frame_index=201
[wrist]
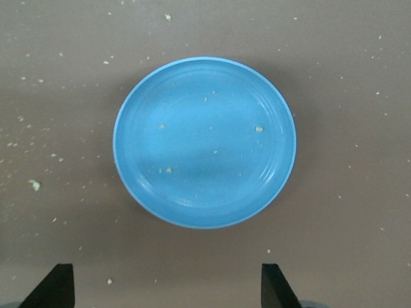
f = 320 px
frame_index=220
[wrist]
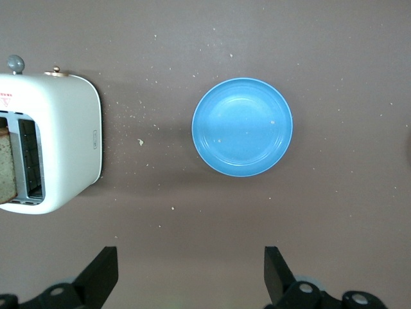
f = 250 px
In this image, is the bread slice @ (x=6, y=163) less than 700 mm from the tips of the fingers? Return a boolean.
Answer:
True
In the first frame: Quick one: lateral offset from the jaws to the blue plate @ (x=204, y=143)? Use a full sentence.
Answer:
Seen from the wrist camera, the blue plate @ (x=204, y=143) is offset from the fingertips by 28 mm right.
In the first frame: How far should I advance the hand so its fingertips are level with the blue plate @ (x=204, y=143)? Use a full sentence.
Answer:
Moving straight along its axis, the tool tip reaches the level of the blue plate @ (x=204, y=143) after 205 mm.
